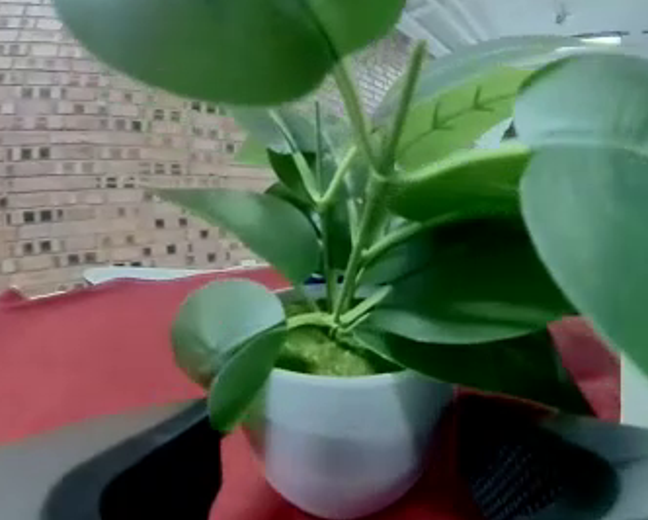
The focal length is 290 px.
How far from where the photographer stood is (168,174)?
1385mm

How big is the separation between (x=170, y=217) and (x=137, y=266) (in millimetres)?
294

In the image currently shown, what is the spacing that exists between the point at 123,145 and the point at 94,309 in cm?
123.0

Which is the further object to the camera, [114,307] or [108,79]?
[108,79]

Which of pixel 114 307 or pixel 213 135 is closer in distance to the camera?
pixel 114 307

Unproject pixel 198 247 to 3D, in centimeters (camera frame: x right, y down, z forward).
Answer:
(-68.0, -6.6, 154.5)

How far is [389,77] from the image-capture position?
2422 mm

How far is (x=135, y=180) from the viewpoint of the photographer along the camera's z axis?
4.216 feet

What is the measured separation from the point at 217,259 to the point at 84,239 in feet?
2.242

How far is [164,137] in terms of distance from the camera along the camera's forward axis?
1338 millimetres

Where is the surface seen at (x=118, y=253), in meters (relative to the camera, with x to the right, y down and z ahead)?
(-0.988, -0.027, 1.281)

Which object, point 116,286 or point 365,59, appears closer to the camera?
point 116,286

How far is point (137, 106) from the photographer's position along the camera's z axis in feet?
4.007

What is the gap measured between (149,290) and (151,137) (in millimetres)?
1208

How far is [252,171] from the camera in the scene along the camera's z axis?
1688mm

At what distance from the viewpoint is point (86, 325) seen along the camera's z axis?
12.23 inches

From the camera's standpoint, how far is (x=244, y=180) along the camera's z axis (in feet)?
5.480
